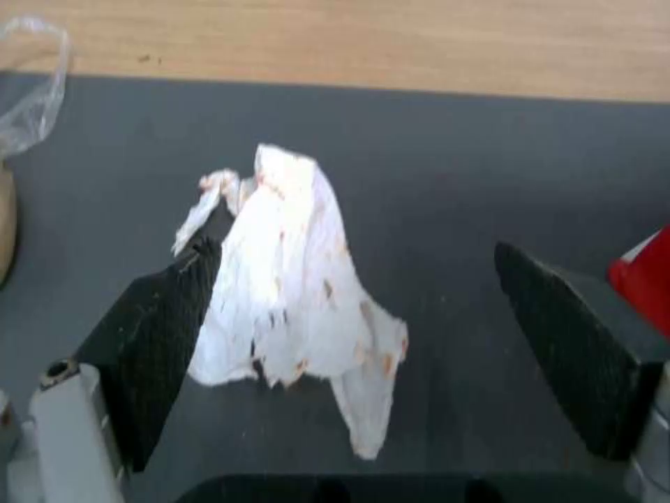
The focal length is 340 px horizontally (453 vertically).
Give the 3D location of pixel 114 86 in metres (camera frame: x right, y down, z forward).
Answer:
(-0.139, -0.075, 0.214)

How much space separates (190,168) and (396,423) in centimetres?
14.5

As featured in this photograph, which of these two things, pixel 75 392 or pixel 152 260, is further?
pixel 152 260

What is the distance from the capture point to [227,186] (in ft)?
0.58

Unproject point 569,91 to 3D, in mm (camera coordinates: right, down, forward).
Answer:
(194, -96, 279)

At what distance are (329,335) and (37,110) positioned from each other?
20.1 centimetres

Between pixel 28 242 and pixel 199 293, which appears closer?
pixel 199 293

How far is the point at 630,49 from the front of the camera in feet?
1.08

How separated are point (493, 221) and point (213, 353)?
15.8cm

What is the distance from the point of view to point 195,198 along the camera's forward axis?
178 millimetres

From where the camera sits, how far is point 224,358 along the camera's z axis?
0.413ft

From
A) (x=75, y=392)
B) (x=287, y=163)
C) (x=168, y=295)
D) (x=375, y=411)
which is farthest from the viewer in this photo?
(x=287, y=163)

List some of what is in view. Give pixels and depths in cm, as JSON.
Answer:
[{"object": "crumpled tissue", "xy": [293, 293], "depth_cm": 13.3}]

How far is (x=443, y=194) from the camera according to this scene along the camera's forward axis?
202 mm

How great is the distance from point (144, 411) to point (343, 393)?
0.07 m

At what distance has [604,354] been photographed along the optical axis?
0.08 meters

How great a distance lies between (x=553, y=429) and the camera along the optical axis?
14.1 cm

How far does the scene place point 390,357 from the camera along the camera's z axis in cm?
12.8
